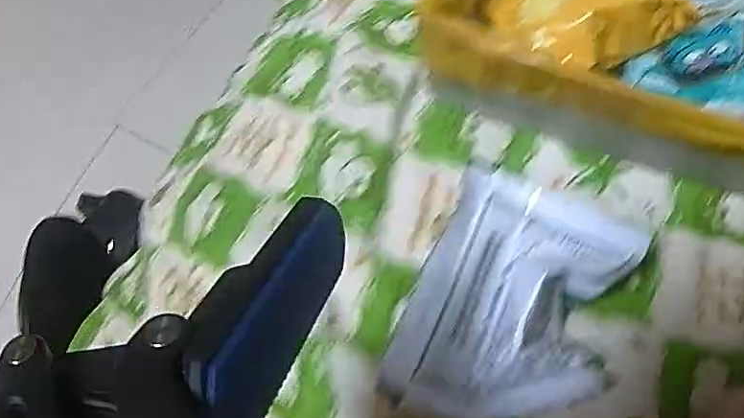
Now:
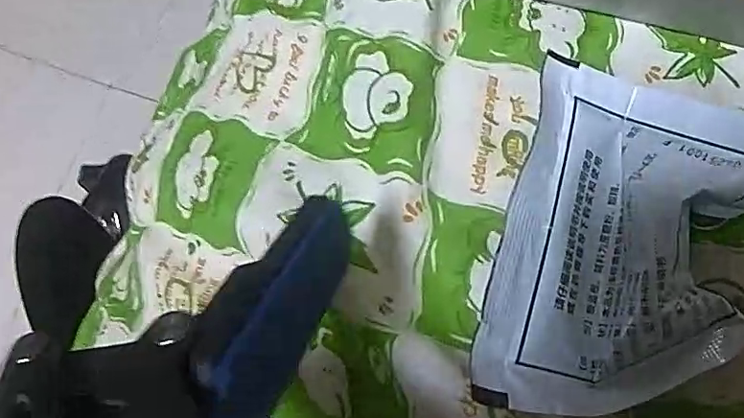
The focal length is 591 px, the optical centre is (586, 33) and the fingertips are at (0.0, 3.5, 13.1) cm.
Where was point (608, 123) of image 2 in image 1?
[511, 217]
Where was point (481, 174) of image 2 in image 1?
[414, 241]
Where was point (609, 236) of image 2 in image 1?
[500, 297]
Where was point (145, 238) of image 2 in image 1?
[155, 256]
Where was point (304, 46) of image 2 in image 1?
[297, 130]
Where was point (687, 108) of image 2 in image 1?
[572, 213]
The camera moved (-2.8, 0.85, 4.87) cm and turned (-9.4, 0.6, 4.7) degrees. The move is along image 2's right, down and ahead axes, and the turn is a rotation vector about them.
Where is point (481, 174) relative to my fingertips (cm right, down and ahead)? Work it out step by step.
Match in image 1: (414, 241)
Lens distortion: too large to triangulate
Depth by eye ~ 14.0 cm
Right of the camera = (x - centre x) * depth / focal length = (481 - 586) * 14.0 / 591 = -2.5 cm
Down from the camera = (y - centre y) * depth / focal length = (174 - 33) * 14.0 / 591 = 3.3 cm
From the fingertips = (right, down, depth) - fingertips = (-2.5, 3.3, 14.0) - (0.0, 3.5, 13.1) = (-2.5, -0.2, 0.9) cm
Between the fingers? maybe
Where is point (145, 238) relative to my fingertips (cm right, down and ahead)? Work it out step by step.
Match in image 1: (155, 256)
Lens distortion: too large to triangulate
Depth by eye ~ 13.1 cm
Right of the camera ~ -13.1 cm
Down from the camera ~ 6.1 cm
From the fingertips = (right, down, depth) - fingertips = (-13.1, 6.1, 13.1) - (0.0, 3.5, 13.1) = (-13.1, 2.6, 0.0) cm
Between the fingers? no
